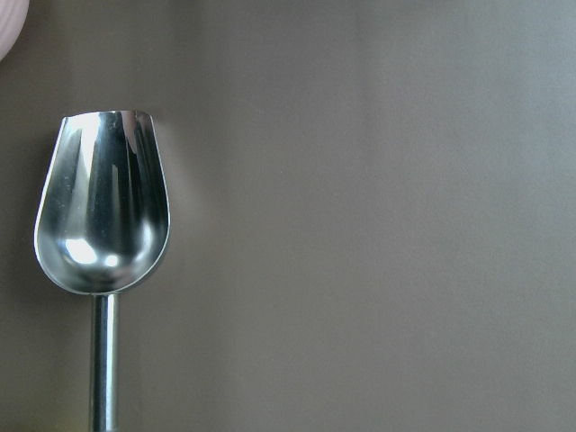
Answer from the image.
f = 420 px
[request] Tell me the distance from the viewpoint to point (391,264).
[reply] 13.3 in
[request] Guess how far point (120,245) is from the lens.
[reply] 12.4 in
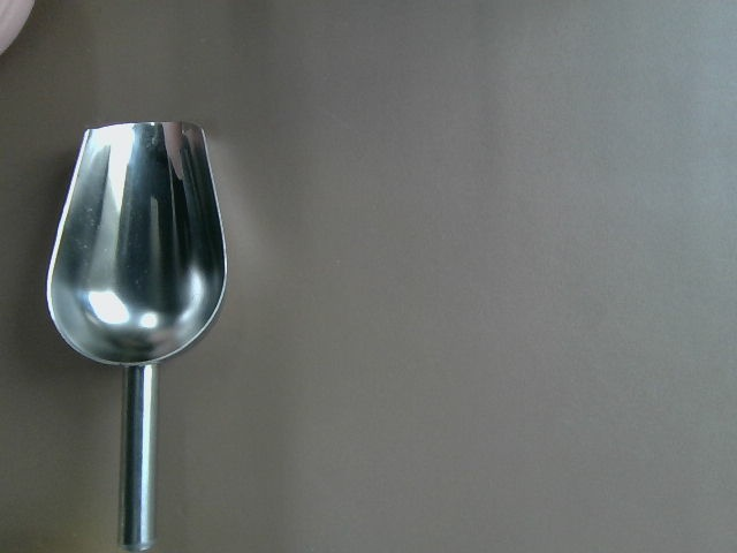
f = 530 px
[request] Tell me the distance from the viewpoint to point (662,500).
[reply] 13.0 in
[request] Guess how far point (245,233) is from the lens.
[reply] 12.9 in
